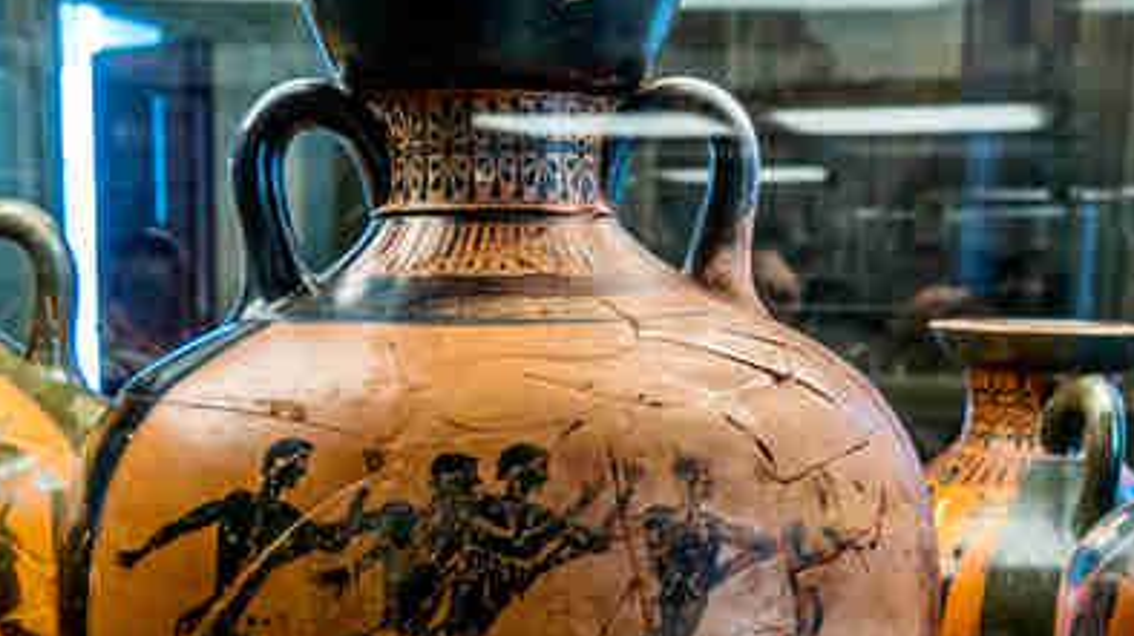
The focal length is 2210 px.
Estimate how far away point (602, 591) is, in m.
0.893
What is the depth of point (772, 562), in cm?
91.7
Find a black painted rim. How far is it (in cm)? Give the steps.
Pixel: (490, 12)
Edge pixels: (303, 10), (674, 15)
Apparent span = √((674 - 303)² + (15 - 10)²) = 371 px
Physical span ≈ 16.6 cm
Depth = focal length · physical span / apparent span = 2210 · 16.6 / 371 = 98.9 cm
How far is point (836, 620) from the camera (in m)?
0.938
